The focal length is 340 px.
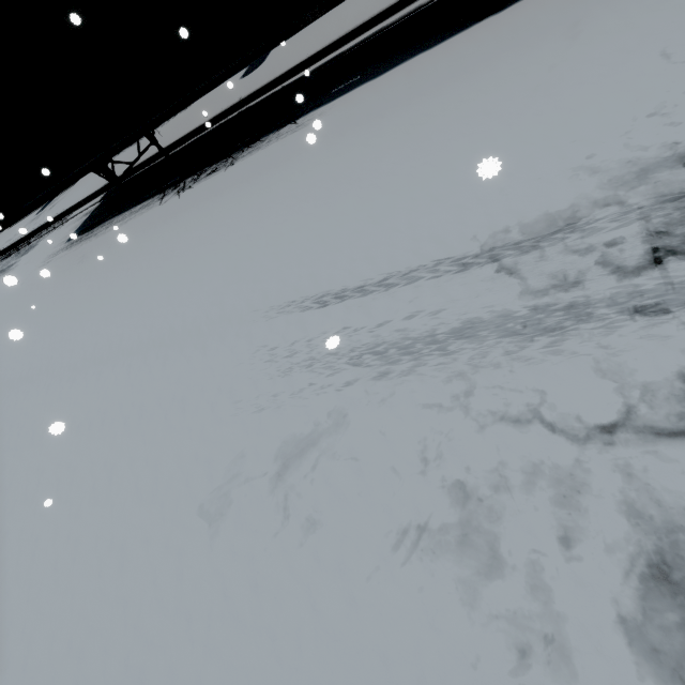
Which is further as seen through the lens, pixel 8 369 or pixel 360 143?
pixel 8 369

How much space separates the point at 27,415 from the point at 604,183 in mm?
7214

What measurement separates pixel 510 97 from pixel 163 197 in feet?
25.8

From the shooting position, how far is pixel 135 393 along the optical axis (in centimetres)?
389

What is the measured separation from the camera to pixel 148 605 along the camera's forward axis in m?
2.29

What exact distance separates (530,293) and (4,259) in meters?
21.0

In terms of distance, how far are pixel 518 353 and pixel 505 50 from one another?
4663 mm

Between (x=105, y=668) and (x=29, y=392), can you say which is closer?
(x=105, y=668)

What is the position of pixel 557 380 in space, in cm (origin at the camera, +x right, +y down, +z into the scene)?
(121, 21, 193)

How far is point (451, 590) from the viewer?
5.30 ft

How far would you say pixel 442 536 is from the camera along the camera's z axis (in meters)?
1.75

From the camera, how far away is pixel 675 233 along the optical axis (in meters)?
2.08

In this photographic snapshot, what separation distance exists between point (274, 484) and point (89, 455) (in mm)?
2534

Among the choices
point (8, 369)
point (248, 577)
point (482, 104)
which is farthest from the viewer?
point (8, 369)

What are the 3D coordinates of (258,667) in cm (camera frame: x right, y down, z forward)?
(-44, 171, 180)

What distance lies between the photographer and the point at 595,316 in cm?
203

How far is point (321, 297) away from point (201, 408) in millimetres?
1537

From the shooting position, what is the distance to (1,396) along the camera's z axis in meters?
5.79

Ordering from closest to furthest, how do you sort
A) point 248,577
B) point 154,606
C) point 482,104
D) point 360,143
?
point 248,577, point 154,606, point 482,104, point 360,143

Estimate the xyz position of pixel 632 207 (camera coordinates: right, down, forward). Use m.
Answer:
(1.96, -0.92, 2.32)

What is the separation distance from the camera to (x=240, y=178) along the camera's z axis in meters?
6.52

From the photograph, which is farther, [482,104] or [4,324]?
[4,324]

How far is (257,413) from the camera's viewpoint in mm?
2838
